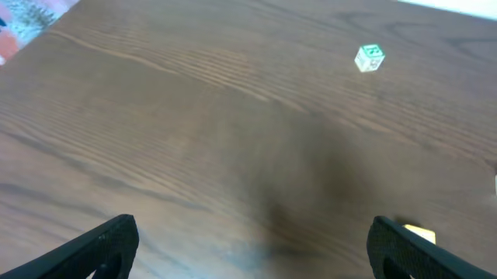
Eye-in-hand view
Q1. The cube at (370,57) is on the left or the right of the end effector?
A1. Right

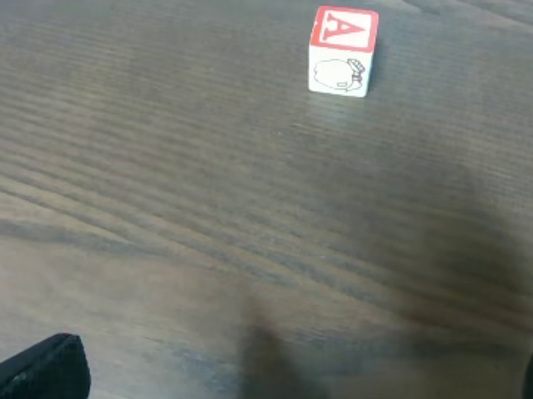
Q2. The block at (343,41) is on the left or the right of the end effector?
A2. Right

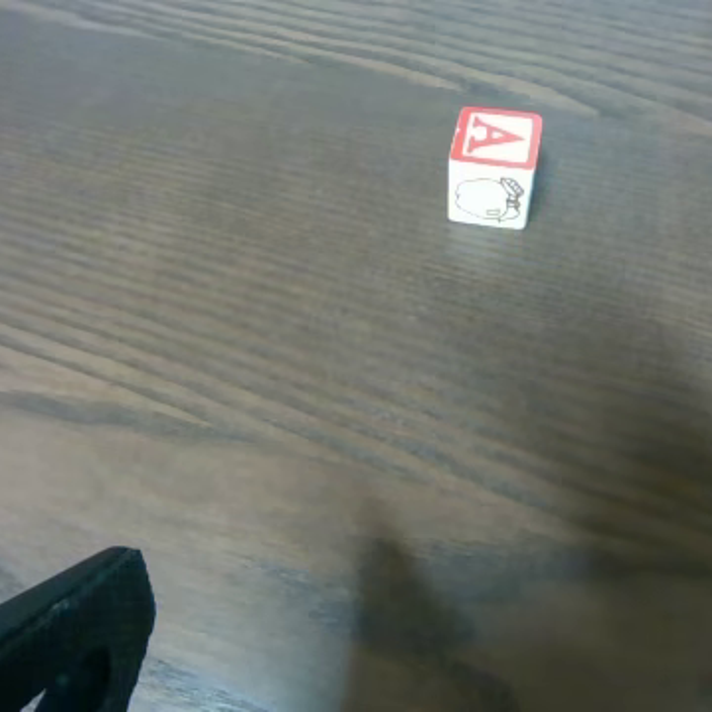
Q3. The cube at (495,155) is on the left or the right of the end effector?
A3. Right

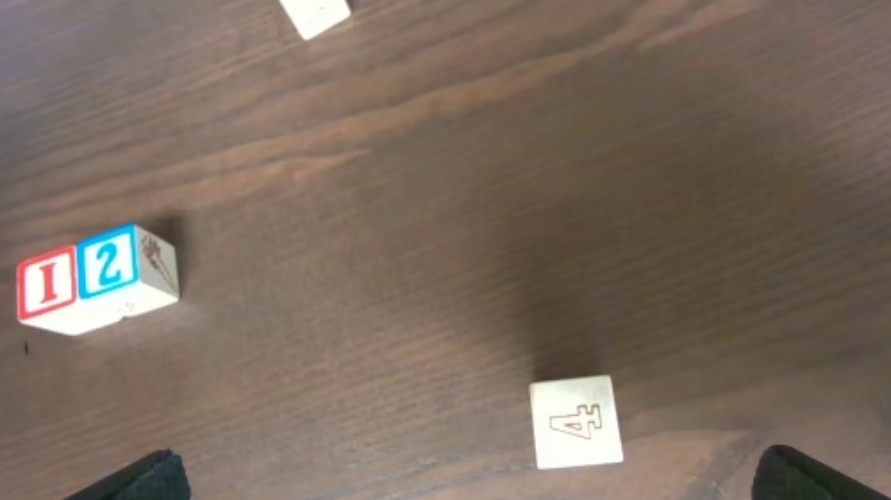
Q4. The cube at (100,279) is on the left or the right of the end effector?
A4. Left

